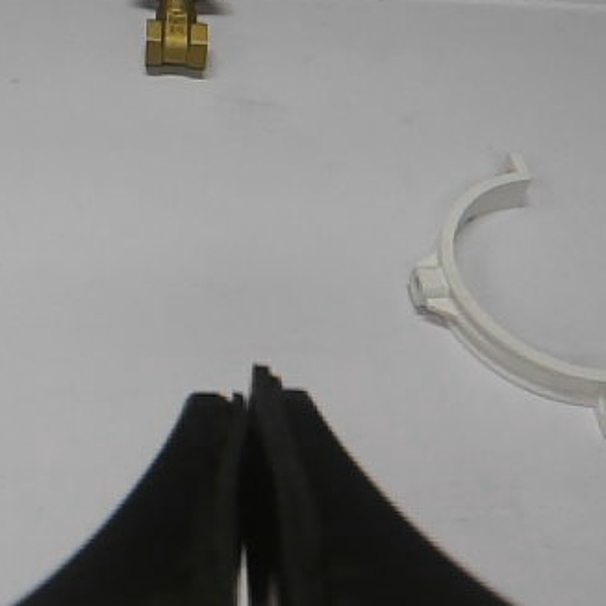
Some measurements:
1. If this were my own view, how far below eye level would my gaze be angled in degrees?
52
